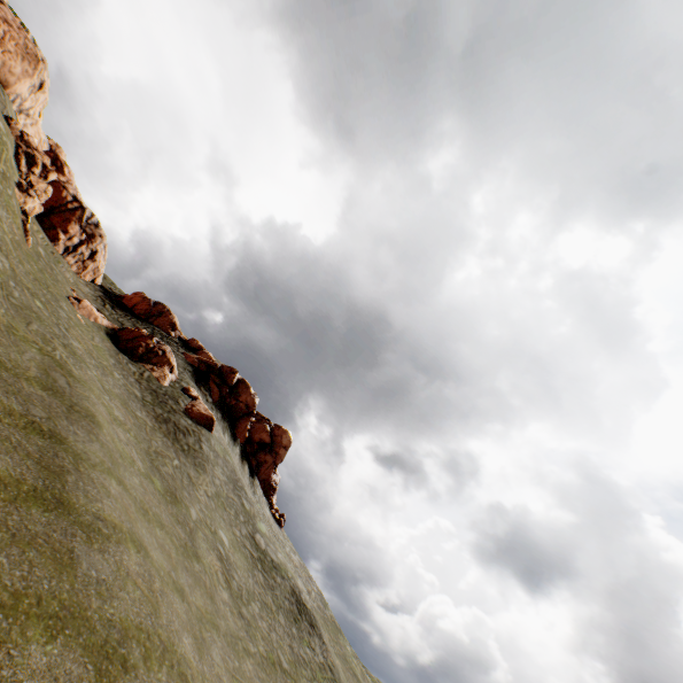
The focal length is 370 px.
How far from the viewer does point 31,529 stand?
23.8 feet

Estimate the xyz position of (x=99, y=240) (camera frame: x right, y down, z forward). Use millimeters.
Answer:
(-25233, -10342, 37654)

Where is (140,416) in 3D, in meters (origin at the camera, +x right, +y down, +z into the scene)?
(-12.49, 4.65, 22.19)

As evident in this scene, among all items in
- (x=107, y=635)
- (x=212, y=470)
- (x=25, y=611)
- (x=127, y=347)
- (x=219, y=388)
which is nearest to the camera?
(x=25, y=611)

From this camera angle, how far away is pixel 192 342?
43747 mm

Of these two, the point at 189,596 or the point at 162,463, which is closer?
the point at 189,596

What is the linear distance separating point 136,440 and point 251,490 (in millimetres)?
25244

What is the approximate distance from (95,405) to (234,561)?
1186 cm

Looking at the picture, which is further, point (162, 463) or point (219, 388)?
point (219, 388)

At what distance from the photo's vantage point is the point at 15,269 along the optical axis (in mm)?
18596

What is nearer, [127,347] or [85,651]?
[85,651]

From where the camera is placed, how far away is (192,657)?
31.7 ft

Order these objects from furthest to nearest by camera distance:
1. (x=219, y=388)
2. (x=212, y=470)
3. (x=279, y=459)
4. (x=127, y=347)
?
(x=279, y=459)
(x=219, y=388)
(x=127, y=347)
(x=212, y=470)

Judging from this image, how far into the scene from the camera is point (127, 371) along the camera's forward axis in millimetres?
26272

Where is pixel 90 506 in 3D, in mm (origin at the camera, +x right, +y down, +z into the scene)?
(-6801, 4463, 9569)

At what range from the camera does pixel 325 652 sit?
23.0 meters

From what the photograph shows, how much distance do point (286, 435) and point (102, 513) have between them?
4116cm

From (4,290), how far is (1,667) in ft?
52.7

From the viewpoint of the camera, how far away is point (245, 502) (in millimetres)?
28449

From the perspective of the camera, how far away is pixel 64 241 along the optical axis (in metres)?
33.9

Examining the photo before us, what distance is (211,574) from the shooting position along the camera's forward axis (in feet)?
54.3

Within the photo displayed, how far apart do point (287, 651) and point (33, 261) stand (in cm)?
2802

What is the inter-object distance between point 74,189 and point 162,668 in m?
42.2
